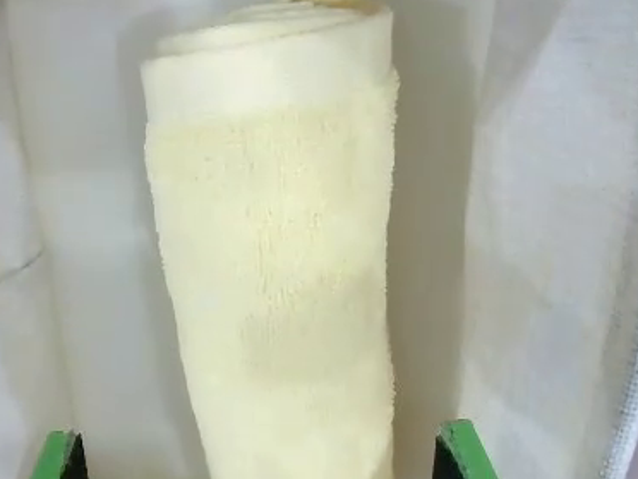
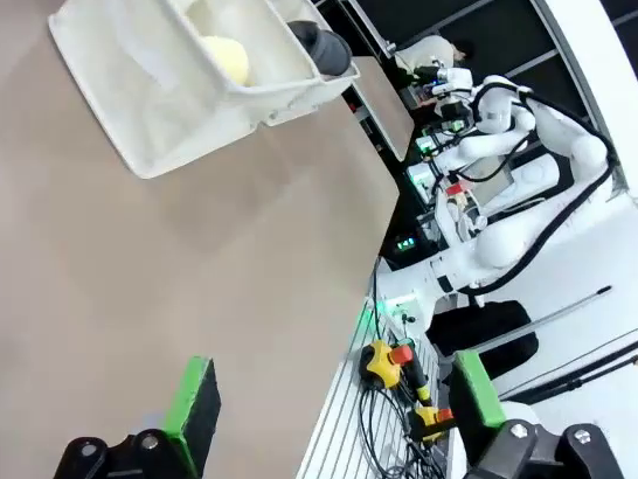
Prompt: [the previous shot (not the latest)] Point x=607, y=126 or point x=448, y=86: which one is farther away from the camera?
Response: Point x=448, y=86.

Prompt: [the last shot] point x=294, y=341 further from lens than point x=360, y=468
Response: No.

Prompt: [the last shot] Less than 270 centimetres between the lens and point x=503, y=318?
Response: Yes.

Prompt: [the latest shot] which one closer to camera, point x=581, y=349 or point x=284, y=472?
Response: Point x=284, y=472.

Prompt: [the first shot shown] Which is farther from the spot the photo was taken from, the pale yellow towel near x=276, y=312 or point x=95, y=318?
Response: Point x=95, y=318.

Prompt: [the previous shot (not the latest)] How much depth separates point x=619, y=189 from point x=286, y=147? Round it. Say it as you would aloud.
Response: Four centimetres.

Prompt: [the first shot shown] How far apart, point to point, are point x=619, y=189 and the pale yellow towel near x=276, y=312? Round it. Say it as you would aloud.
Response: Ten centimetres.

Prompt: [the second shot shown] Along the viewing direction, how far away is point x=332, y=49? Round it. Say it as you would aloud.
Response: Sixty-eight centimetres.

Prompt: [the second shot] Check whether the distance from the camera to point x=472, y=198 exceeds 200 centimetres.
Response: Yes.

